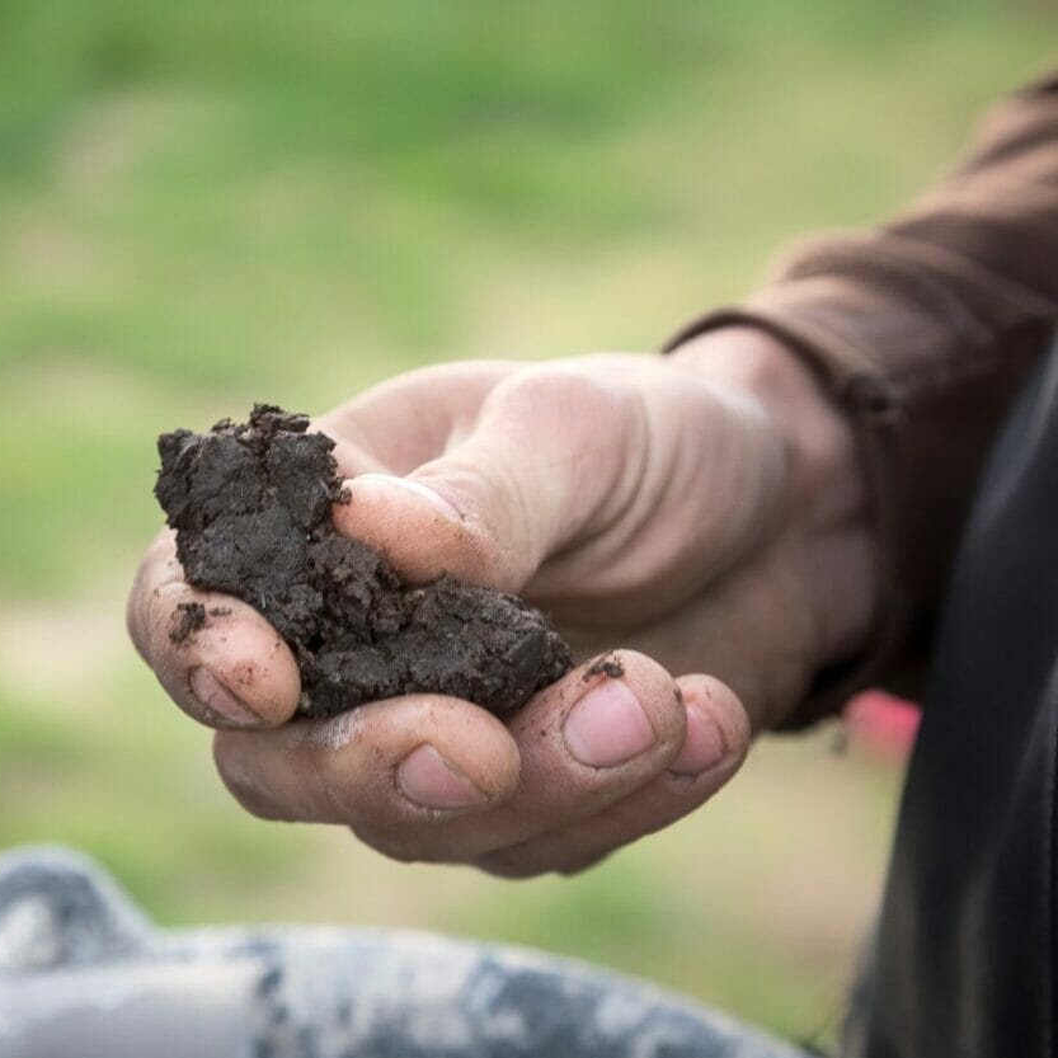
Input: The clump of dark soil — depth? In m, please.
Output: 0.359 metres
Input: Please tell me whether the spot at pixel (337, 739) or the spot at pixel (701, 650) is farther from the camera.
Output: the spot at pixel (701, 650)
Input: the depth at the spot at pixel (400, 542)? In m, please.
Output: 0.362 metres
